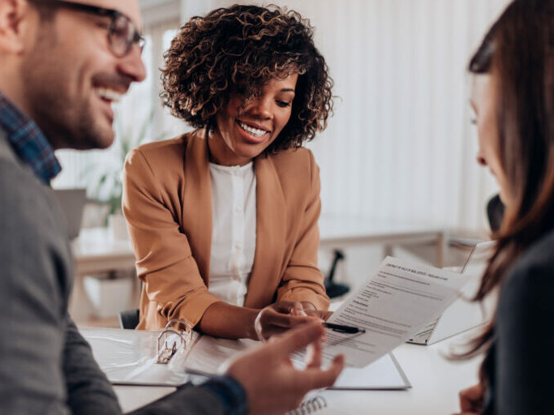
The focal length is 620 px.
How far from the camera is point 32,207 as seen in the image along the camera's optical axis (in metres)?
0.61

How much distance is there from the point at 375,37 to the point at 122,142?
1.87 meters

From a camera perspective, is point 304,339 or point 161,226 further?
point 161,226

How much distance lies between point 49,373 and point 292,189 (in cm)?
127

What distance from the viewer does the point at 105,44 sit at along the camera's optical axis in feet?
2.74

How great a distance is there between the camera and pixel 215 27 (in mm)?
1774

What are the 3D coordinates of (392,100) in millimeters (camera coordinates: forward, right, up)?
(4162, 769, 714)

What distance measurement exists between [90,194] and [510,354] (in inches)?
228

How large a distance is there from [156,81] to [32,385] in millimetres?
5918

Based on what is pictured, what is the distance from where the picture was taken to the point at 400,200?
4.20 metres

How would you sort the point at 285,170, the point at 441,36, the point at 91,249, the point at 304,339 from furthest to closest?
the point at 441,36
the point at 91,249
the point at 285,170
the point at 304,339

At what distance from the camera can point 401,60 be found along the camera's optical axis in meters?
4.11

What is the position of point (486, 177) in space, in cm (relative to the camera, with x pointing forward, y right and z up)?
(374, 124, 18)

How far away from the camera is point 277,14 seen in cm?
178

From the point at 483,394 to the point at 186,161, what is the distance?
101 cm

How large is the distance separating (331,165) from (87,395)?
149 inches

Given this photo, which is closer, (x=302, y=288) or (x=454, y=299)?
(x=454, y=299)

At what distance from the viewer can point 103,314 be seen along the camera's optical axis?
4.55 metres

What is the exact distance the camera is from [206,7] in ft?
15.7

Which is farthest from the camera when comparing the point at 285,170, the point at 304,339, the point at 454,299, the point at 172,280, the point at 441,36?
the point at 441,36

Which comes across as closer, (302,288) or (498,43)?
(498,43)

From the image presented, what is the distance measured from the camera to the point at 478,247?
1.51 meters

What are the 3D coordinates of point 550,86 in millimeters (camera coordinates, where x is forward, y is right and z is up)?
(713, 308, 137)
